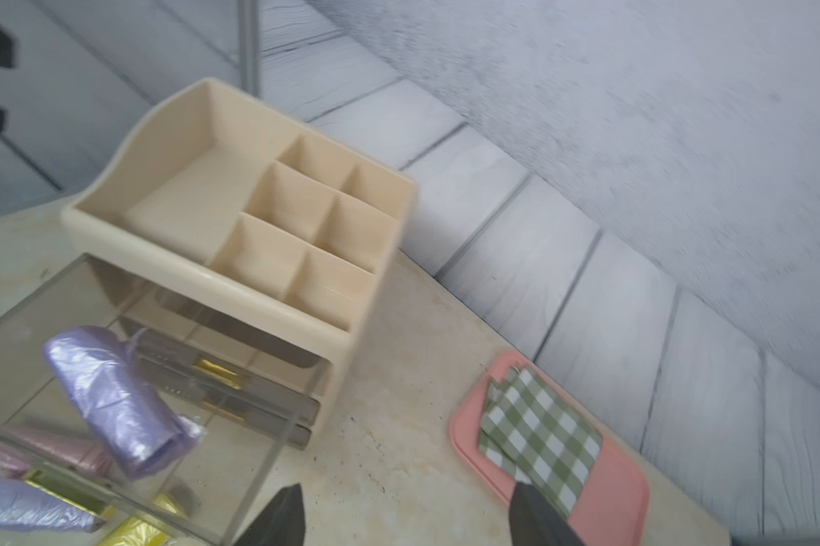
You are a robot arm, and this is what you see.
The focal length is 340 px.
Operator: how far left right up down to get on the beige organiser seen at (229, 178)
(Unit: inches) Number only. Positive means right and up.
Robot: [-6, 2]
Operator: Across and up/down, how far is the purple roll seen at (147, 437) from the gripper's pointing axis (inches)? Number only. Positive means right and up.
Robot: [-7, -3]
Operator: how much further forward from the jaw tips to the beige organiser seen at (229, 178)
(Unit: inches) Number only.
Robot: 9
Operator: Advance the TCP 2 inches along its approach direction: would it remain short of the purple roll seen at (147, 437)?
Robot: Yes
